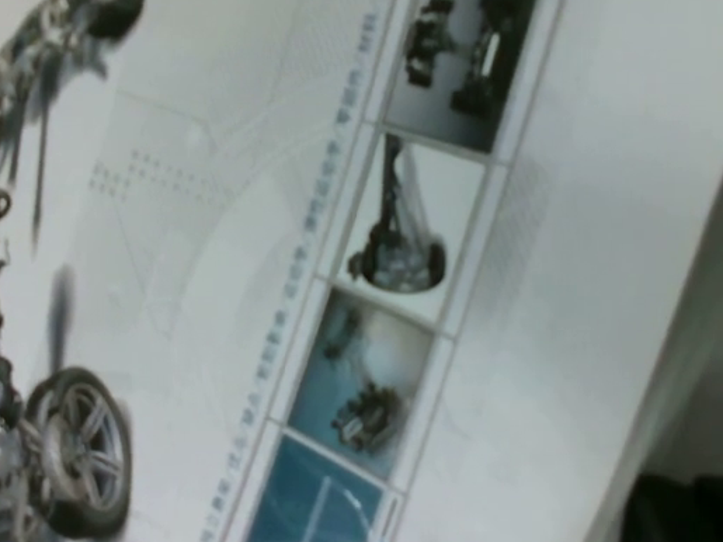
Prompt: camera to the spot at 256,69 distance pls
A. 1.5 cm
B. 6.2 cm
C. 12.7 cm
D. 3.0 cm
Response: C

Prompt: Depth comparison between the spot at 174,207 and the spot at 601,131: which is farther?
A. the spot at 601,131
B. the spot at 174,207
Response: B

Prompt: Check whether the distance from the camera to the spot at 503,369 is below 6.7 cm.
A. Yes
B. No
Response: B

Prompt: Estimate how far from the lens the spot at 188,294 is.
A. 6.8 cm
B. 13.1 cm
C. 25.2 cm
D. 48.5 cm
Response: B

Prompt: If I'm looking through this camera, how far away is the spot at 647,148?
A. 19.0 cm
B. 9.7 cm
Response: B

Prompt: Report the depth value at the spot at 515,114.
A. 16.4 cm
B. 10.5 cm
Response: B

Prompt: Measure how far the spot at 647,148 and the spot at 174,207 are from each other.
A. 7.2 cm
B. 12.7 cm
C. 22.5 cm
Response: A

